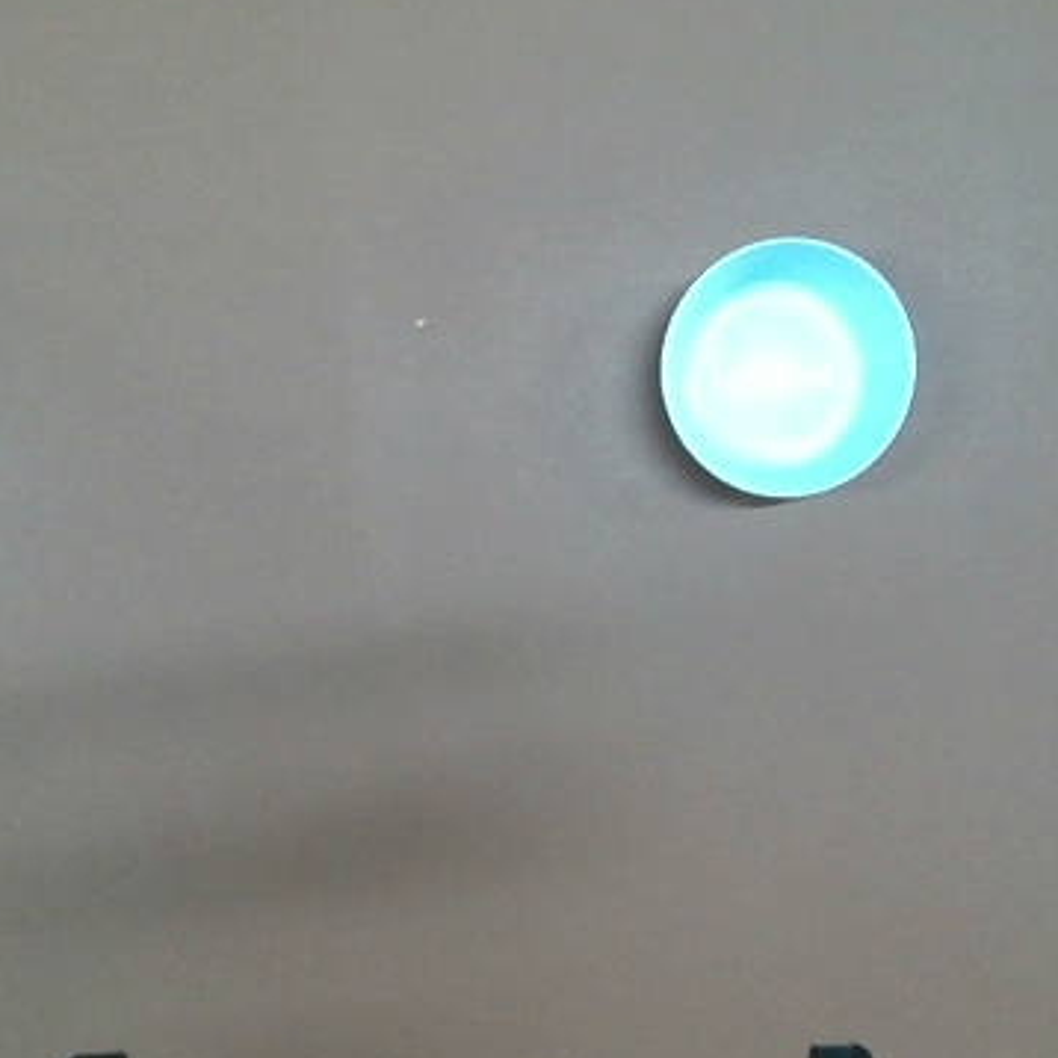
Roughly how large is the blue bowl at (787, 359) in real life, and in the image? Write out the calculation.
True size ~ 12.2 cm
Edge pixels: (789, 237), (789, 497)
Size in the image = 497 - 237 = 260 px
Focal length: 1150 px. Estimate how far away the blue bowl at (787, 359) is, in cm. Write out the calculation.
Distance = focal length * true size / size in the image = 1150 * 12.2 / 260 = 54.0 cm
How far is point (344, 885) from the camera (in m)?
0.610
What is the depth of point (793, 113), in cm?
55.6
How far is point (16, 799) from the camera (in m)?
0.609
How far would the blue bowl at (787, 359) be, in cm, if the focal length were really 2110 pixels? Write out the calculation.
Distance = focal length * true size / size in the image = 2110 * 12.2 / 260 = 99.0 cm
